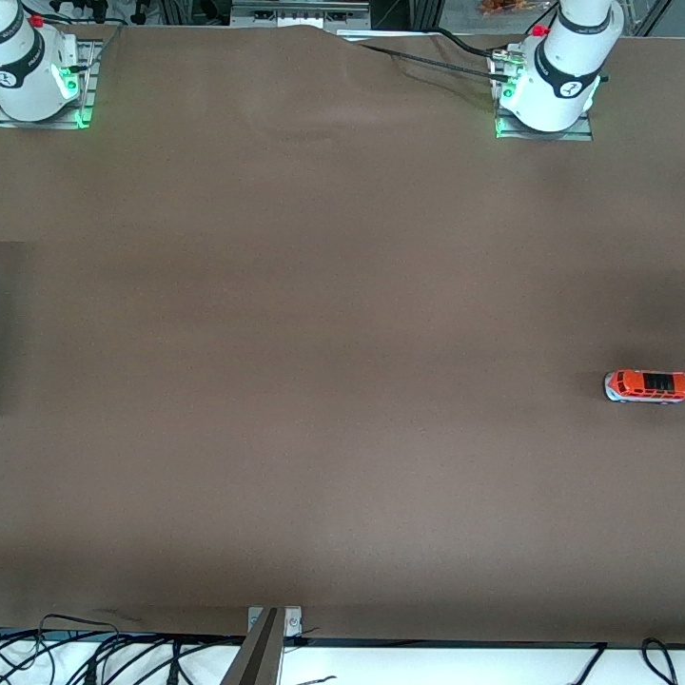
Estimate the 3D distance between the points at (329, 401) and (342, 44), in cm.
73.7
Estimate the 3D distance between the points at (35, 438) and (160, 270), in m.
0.36
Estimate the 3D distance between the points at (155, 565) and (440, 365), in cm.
58.1
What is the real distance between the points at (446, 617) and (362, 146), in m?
0.86
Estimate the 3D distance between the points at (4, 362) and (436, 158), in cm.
89.9
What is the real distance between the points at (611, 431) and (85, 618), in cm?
91.3
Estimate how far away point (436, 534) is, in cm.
100.0
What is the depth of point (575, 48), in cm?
107.0
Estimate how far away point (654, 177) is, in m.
1.21
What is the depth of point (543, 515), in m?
1.01
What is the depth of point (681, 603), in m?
0.97
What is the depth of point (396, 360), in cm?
109.3
